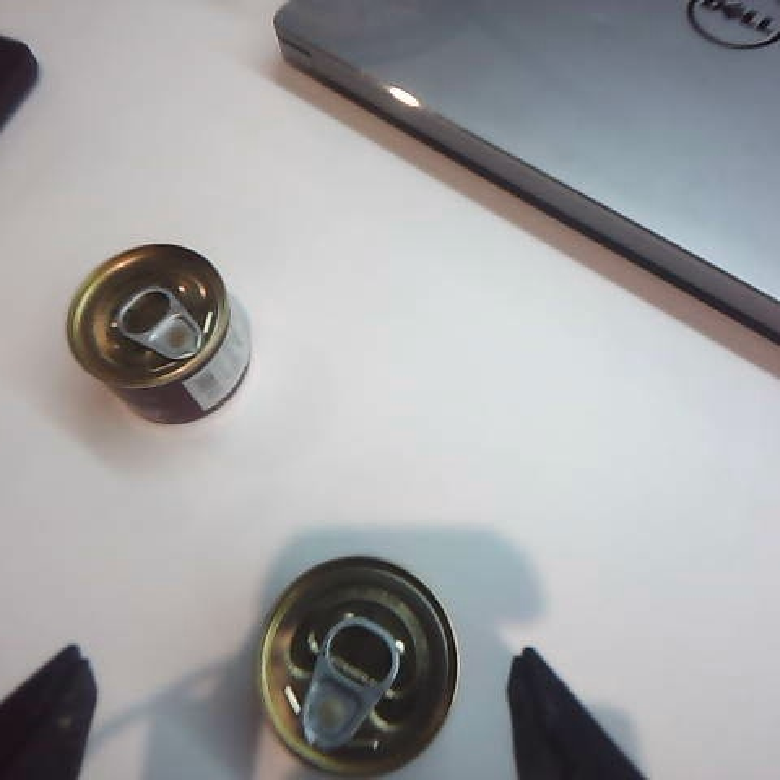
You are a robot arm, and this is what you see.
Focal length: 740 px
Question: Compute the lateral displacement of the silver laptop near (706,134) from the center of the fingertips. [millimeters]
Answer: 129 mm right, more or less.

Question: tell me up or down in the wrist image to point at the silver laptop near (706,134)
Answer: Up, in its own frame.

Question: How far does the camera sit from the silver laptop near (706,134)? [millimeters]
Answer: Approximately 278 mm.

